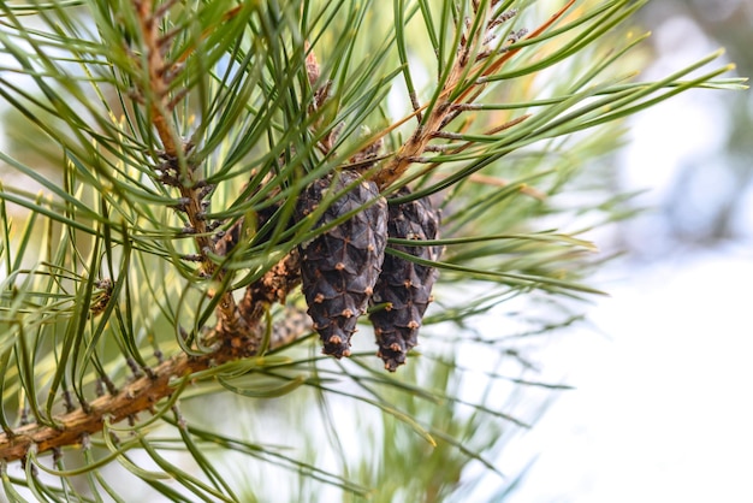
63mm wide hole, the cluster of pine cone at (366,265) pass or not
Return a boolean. True
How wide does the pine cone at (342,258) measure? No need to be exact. Roughly 20mm.
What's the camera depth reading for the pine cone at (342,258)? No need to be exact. Roughly 300mm.
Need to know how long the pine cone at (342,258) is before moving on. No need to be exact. Roughly 46mm.
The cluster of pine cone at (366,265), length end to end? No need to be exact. Roughly 50mm.
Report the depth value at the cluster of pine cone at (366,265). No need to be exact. Roughly 302mm.
